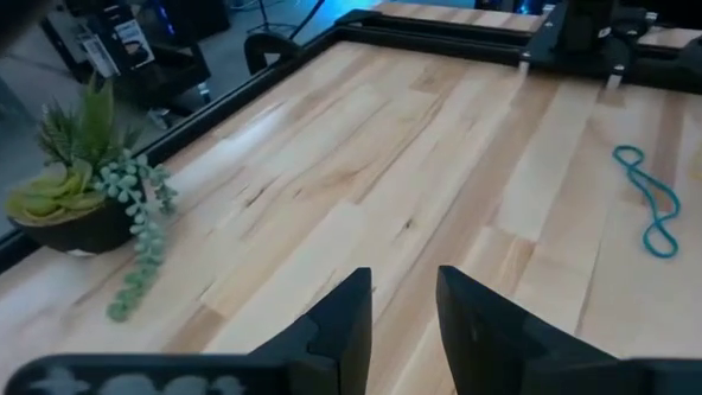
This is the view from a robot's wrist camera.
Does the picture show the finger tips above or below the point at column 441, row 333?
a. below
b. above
b
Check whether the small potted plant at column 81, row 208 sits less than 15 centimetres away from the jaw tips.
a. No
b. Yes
a
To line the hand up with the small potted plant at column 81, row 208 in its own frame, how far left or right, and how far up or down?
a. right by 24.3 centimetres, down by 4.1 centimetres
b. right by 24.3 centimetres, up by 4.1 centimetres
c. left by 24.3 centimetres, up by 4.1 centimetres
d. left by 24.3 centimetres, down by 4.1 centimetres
d
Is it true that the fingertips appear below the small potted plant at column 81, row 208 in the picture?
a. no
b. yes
b
